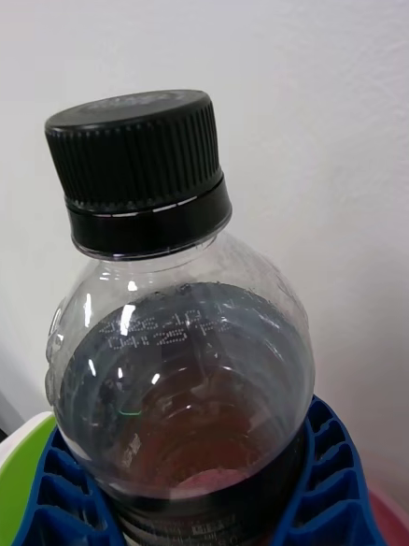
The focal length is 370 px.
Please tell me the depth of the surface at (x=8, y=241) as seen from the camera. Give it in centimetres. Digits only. 51.7
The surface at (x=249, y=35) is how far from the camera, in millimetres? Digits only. 220
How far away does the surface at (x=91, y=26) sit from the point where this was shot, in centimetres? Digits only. 27.6
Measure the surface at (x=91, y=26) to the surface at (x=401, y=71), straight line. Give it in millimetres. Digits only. 220
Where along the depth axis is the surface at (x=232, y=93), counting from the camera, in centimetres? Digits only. 24.2
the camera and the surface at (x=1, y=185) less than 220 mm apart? No.
